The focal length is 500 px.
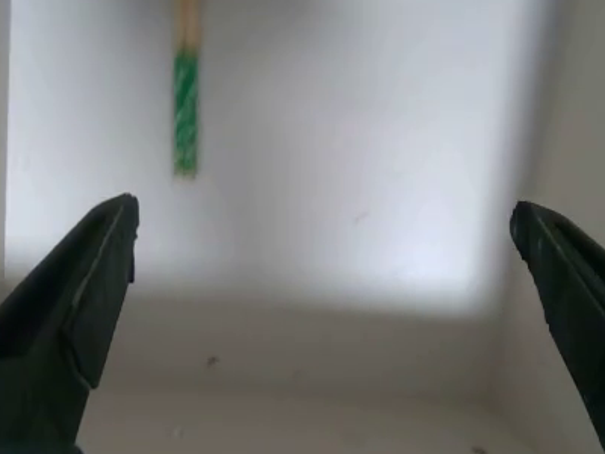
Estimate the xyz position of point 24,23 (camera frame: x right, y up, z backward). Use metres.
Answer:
(-0.149, 0.110, -0.262)

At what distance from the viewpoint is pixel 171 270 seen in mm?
297

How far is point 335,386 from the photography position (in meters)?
0.327

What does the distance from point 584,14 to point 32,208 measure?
0.328 m

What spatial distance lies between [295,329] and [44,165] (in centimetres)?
17.8

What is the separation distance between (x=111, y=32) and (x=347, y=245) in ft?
0.591

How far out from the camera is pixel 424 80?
285 millimetres

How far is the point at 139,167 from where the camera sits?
28.6 centimetres

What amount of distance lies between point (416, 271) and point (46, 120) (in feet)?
0.774

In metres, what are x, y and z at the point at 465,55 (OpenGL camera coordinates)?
(0.092, 0.098, -0.283)

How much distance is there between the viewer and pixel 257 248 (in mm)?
303

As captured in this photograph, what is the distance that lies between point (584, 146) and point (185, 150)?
0.219 metres

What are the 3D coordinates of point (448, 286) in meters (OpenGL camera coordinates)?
(0.093, -0.038, -0.317)

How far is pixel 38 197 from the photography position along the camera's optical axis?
0.285 meters

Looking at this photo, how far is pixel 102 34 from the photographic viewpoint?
0.265 meters

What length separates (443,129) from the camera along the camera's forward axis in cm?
29.2

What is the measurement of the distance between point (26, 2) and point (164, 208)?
131mm

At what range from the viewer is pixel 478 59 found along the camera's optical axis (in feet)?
0.931
